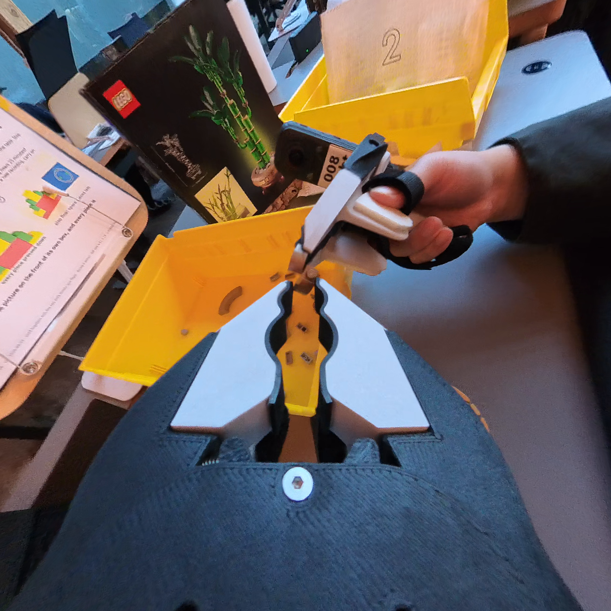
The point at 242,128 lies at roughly 367 mm from the camera.
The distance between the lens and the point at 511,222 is 254 mm.
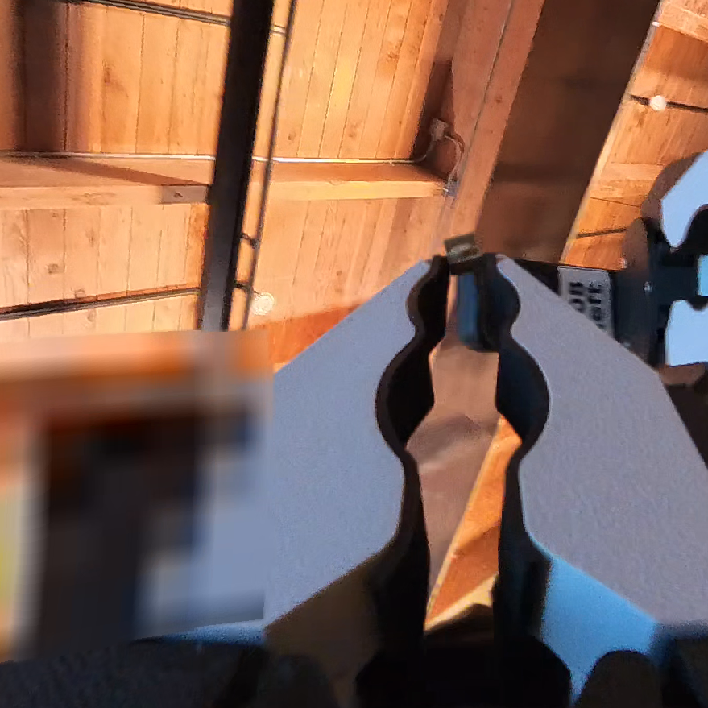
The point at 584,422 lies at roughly 84 mm from the camera.
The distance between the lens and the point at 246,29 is 2291 mm.
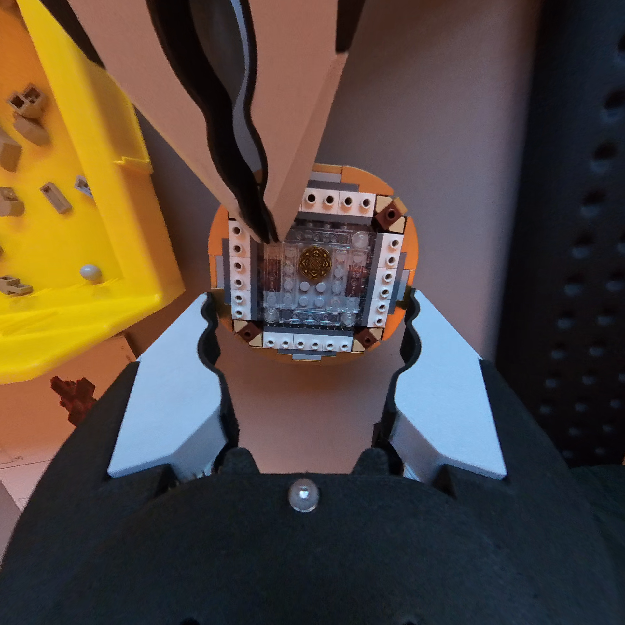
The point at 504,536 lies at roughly 48 mm from the camera.
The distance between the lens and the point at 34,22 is 94 mm.
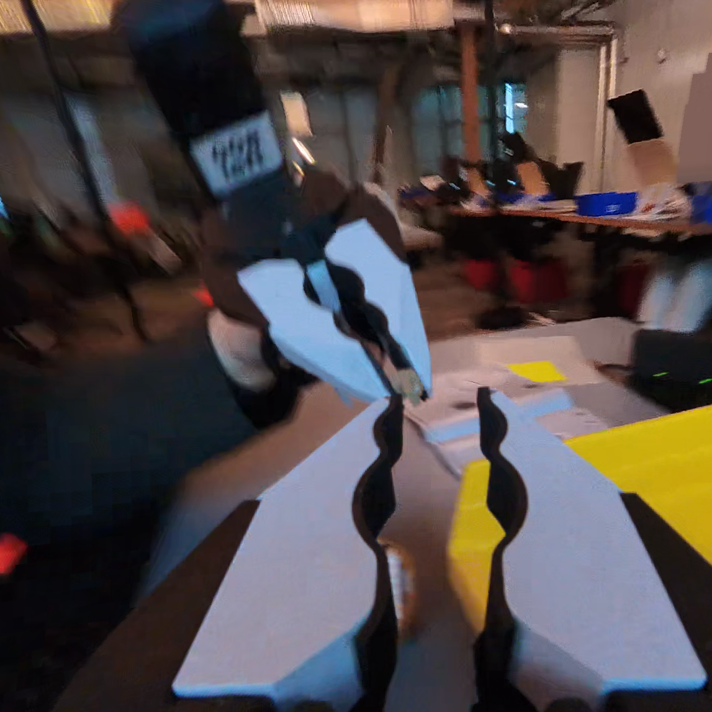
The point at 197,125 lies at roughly 250 mm from the camera.
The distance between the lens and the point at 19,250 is 3504 mm.
